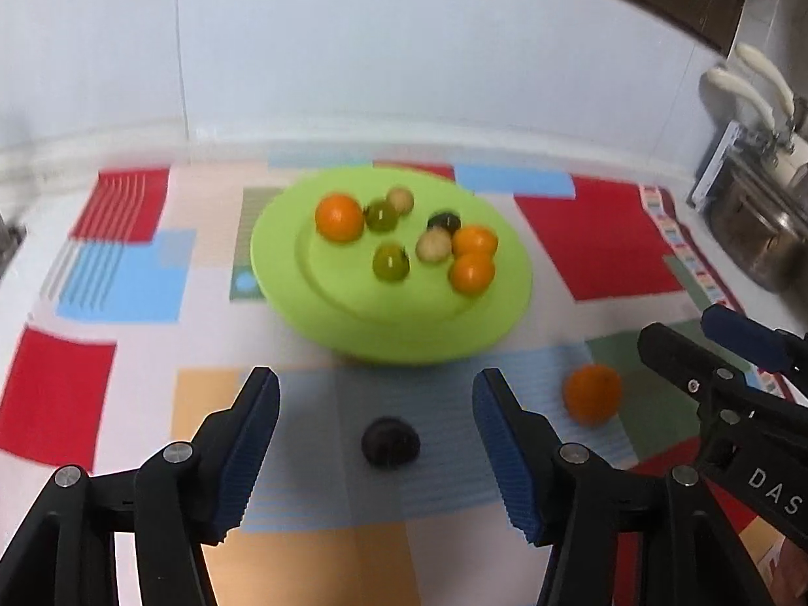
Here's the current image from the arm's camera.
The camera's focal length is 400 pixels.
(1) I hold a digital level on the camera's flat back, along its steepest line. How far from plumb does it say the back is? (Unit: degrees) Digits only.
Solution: 49
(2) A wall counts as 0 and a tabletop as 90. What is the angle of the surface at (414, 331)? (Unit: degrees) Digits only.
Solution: 72
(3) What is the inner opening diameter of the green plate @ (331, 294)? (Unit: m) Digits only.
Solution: 0.196
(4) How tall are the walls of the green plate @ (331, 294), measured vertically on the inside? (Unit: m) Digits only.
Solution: 0.015
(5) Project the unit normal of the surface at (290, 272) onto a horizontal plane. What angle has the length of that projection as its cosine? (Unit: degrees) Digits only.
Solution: 71
